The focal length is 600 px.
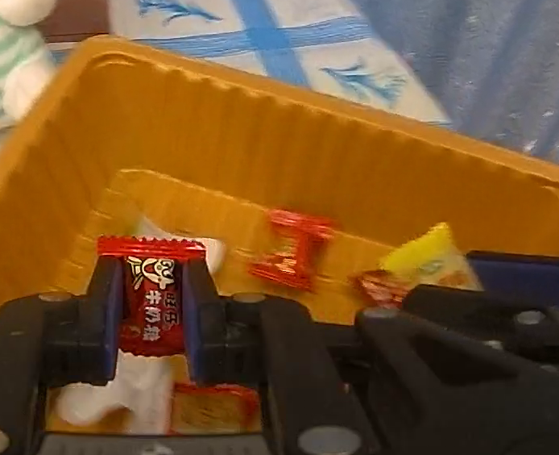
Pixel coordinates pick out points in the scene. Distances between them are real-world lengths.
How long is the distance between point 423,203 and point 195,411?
150 mm

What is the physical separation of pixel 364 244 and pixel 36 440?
10.51 inches

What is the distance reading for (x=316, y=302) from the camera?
29.5cm

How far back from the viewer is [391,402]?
0.083 meters

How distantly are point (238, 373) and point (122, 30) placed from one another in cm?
35.2

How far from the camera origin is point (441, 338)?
0.304ft

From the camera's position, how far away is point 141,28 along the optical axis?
400 mm

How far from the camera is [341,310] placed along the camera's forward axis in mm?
295

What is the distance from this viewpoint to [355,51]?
1.370 feet

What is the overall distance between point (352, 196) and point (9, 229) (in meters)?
0.165

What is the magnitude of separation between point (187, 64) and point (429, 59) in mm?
489

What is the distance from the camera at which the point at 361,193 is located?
30.2 cm

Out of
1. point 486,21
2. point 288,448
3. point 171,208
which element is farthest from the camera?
point 486,21

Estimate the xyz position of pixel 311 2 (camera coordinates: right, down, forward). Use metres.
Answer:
(0.029, -0.173, 0.448)

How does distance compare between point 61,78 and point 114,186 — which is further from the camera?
point 114,186

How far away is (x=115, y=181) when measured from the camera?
0.313 metres

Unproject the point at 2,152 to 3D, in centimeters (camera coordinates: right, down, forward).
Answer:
(-11.7, -3.0, 23.5)

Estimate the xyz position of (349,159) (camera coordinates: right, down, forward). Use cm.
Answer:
(3.4, -3.2, 29.1)

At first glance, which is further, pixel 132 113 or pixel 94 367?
pixel 132 113

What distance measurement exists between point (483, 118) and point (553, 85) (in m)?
0.124

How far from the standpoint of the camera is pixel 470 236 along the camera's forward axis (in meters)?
0.306

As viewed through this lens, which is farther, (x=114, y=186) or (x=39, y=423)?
(x=114, y=186)

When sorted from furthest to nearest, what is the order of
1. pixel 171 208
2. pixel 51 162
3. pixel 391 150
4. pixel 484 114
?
pixel 484 114 → pixel 171 208 → pixel 391 150 → pixel 51 162
